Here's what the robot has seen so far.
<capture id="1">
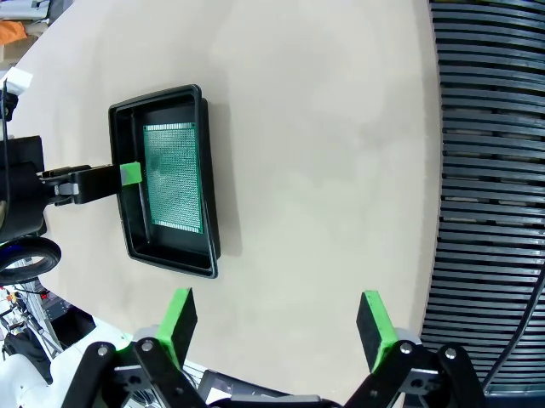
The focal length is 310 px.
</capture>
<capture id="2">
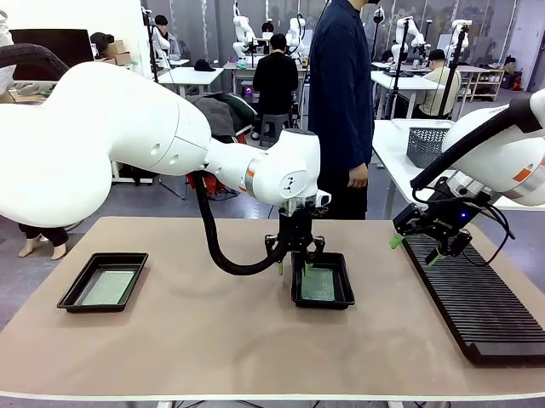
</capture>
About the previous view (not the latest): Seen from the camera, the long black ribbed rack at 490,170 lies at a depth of 17 cm.
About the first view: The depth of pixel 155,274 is 39 cm.
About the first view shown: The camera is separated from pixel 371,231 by 25 cm.
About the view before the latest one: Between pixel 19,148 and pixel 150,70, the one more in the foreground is pixel 19,148.
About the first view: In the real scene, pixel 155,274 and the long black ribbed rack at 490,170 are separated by 40 cm, point to point.
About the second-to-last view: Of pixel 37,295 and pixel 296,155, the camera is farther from pixel 37,295.
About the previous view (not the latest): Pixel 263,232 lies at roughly 29 cm from the camera.
